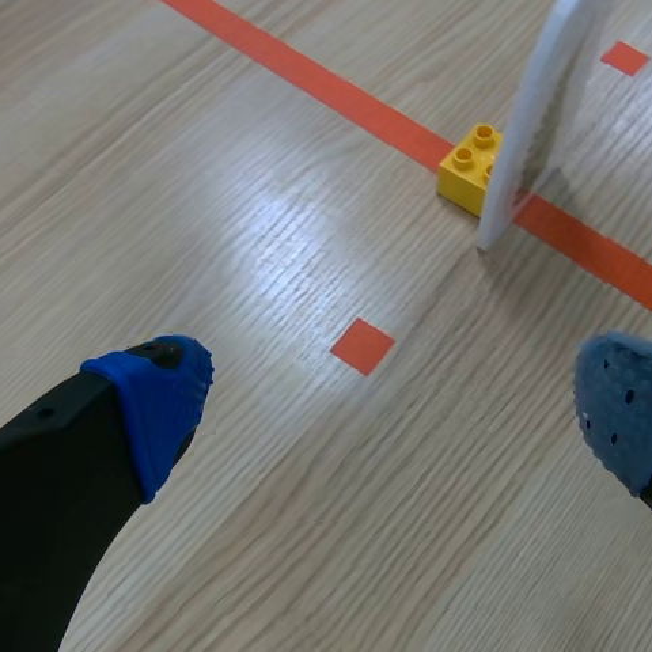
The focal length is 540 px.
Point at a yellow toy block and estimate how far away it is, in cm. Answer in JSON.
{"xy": [465, 169], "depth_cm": 23.4}
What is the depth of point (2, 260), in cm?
25.3
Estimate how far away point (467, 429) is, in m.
0.210
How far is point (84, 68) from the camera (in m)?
0.299
